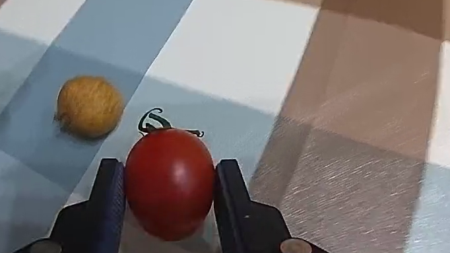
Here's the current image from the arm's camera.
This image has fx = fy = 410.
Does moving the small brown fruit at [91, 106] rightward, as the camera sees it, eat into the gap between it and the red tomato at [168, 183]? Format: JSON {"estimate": "yes"}
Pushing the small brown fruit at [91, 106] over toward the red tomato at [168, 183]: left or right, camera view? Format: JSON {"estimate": "right"}
